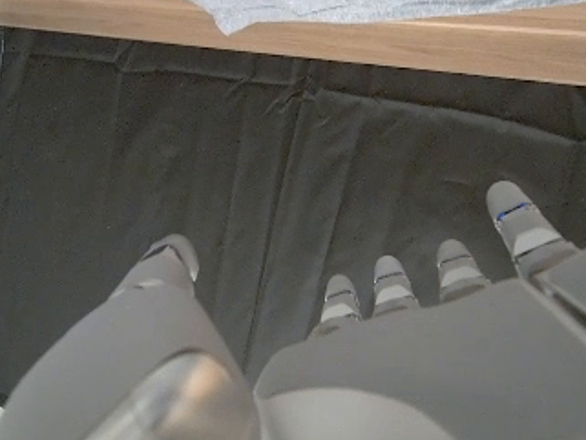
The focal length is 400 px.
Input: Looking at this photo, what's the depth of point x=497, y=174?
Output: 60.0cm
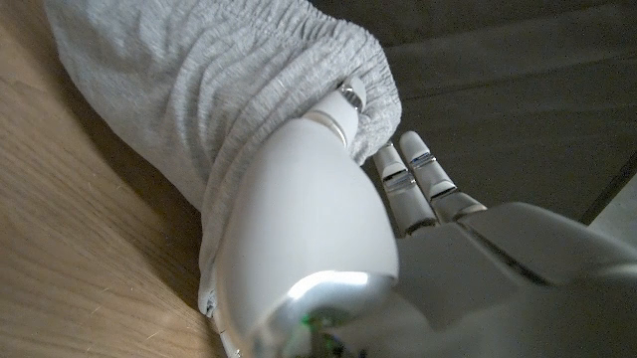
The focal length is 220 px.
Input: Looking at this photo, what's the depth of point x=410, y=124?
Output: 50.9cm
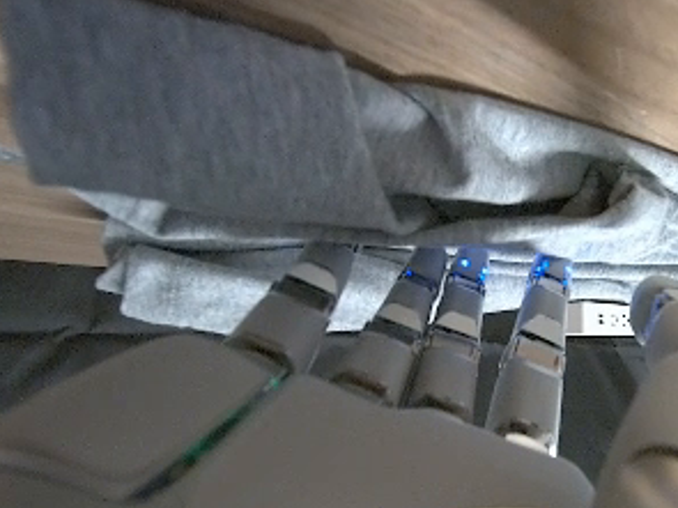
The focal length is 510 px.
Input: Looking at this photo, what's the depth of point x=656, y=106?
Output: 12.3cm
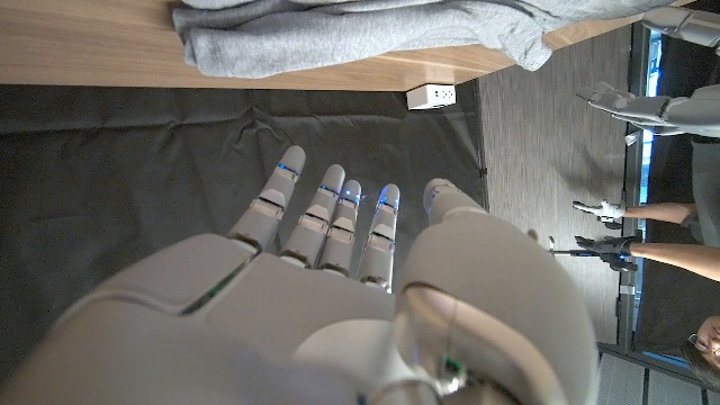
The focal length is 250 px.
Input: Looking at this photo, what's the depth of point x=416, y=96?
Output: 67.0cm
